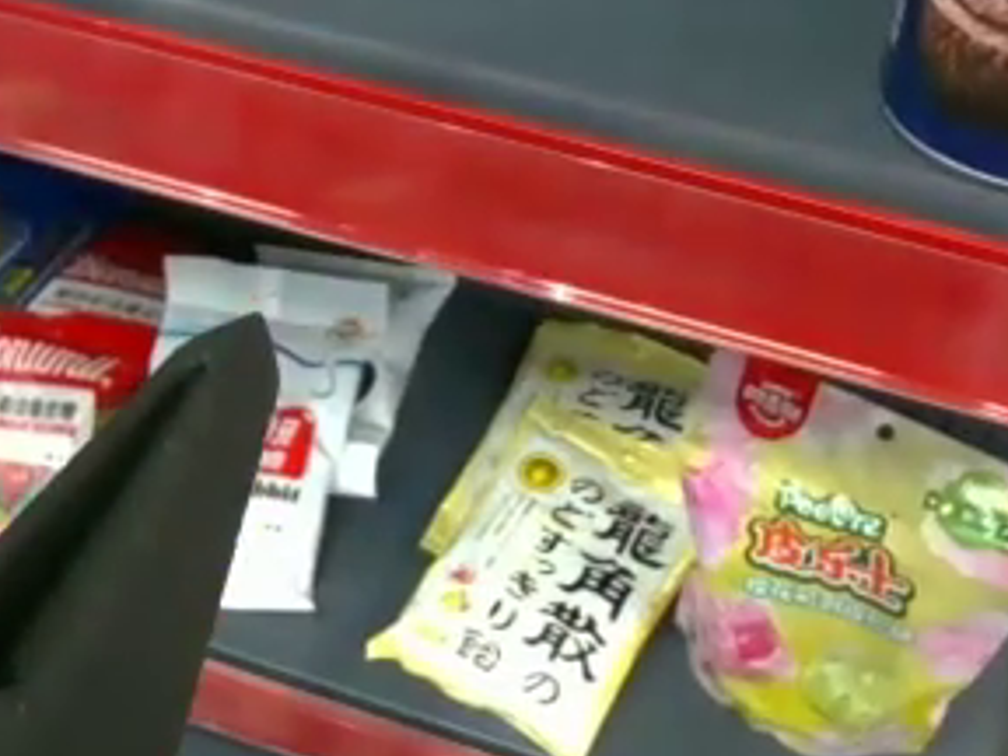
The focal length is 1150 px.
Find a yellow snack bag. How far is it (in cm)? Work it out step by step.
Position in the image: (523, 628)
Edges: (475, 704), (624, 435)
Size in the image = sqrt((624 - 475)^2 + (704 - 435)^2) = 308 px
Physical size: about 18.2 cm
Depth = focal length * physical size / size in the image = 1150 * 18.2 / 308 = 68.0 cm
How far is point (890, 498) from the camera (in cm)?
52.0
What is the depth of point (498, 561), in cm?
65.6
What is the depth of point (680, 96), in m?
0.272
